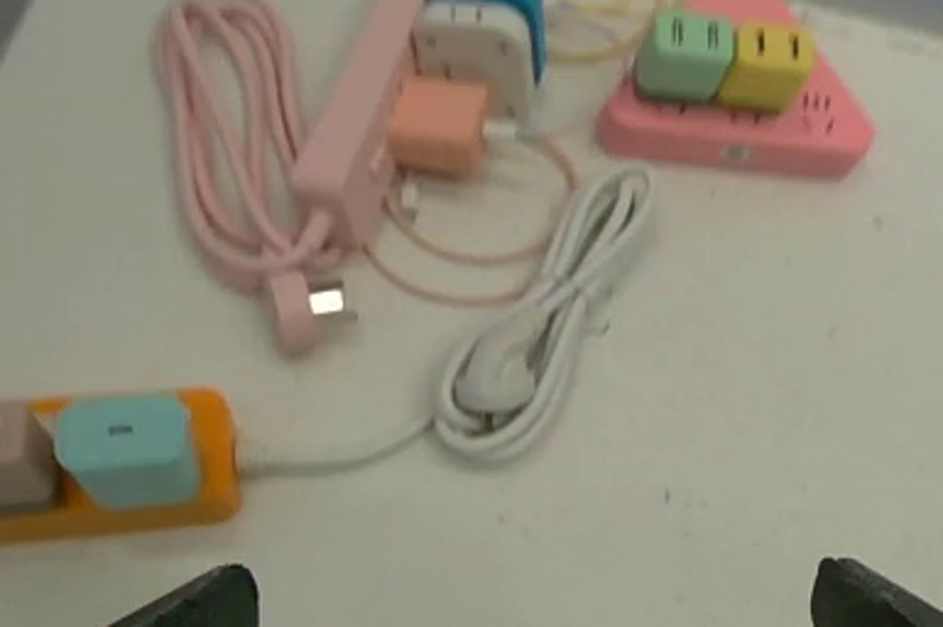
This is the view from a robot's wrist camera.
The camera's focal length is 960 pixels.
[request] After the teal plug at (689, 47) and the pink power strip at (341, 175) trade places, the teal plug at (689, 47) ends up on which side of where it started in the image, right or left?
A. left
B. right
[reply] A.
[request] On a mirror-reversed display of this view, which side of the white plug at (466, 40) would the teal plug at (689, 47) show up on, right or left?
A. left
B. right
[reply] A.
